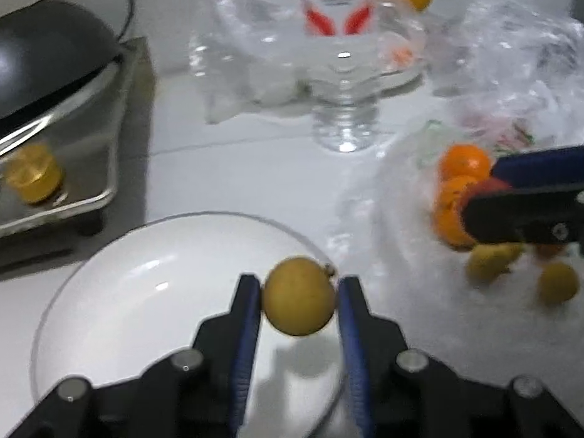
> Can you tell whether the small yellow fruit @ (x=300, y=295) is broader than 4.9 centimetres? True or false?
false
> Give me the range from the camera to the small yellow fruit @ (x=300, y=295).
I'd say 11.1 centimetres.
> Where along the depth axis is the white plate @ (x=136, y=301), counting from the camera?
It's about 22.2 centimetres away.
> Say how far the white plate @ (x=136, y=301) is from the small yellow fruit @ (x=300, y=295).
Estimated: 15.6 centimetres.
